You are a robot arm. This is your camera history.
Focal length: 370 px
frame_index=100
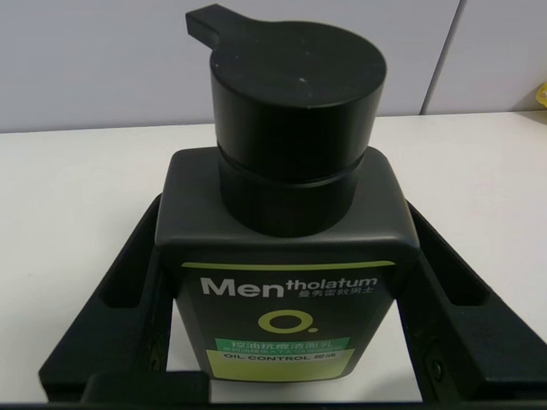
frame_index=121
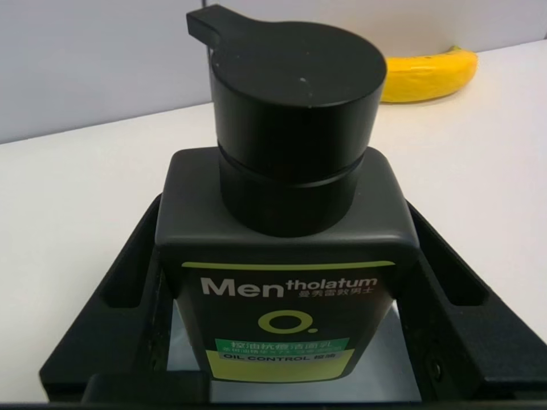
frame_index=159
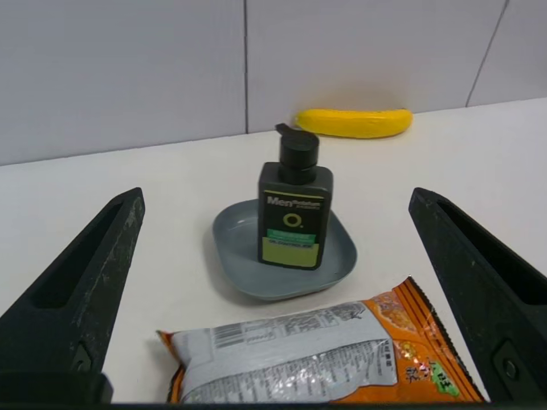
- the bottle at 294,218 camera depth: 0.323m.
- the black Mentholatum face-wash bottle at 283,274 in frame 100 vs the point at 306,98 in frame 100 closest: The point at 306,98 in frame 100.
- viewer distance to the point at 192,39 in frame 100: 0.238m.
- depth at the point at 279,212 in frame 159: 0.321m.
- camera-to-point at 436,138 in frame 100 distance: 0.270m.
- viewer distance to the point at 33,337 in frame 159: 0.064m.
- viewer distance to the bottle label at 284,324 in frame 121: 0.107m.
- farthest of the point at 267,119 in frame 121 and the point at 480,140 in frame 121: The point at 480,140 in frame 121.
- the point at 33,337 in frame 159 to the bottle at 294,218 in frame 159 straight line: 0.267m.
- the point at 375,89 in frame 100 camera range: 0.066m.
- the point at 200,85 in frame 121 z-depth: 0.349m.
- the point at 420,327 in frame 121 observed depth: 0.091m.
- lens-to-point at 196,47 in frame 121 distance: 0.319m.
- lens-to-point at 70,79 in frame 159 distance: 0.460m.
